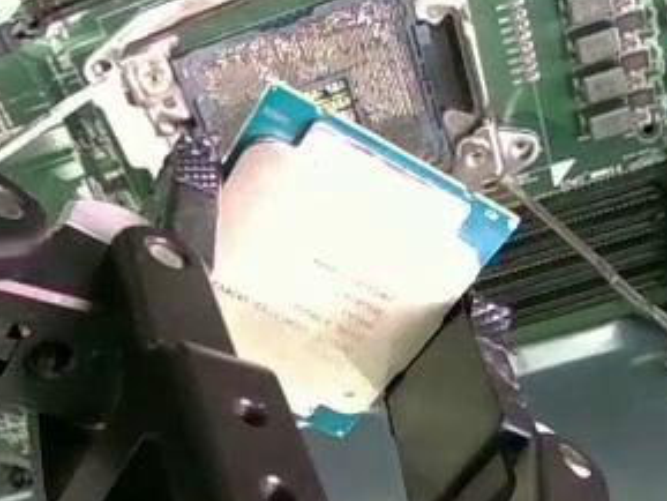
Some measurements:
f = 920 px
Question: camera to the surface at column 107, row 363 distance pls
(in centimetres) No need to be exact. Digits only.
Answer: 10

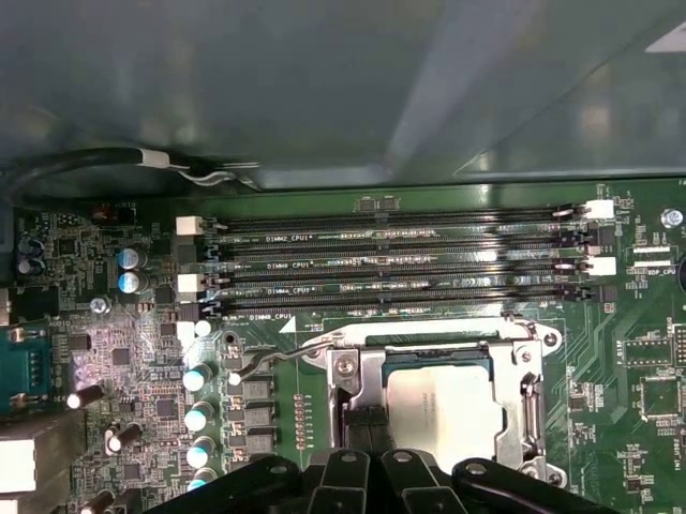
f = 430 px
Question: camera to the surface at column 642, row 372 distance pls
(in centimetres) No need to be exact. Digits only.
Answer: 17

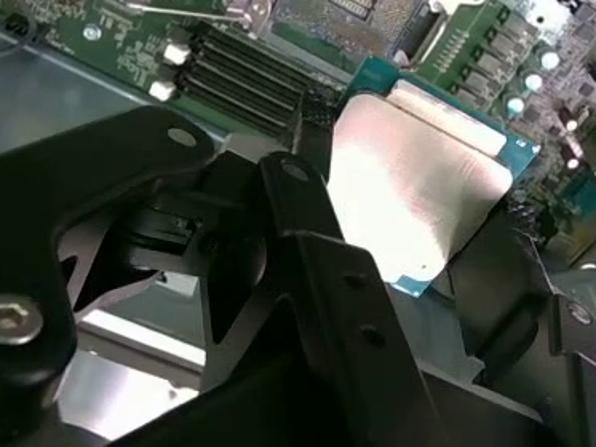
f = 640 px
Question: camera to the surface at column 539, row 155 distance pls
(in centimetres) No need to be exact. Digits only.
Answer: 32

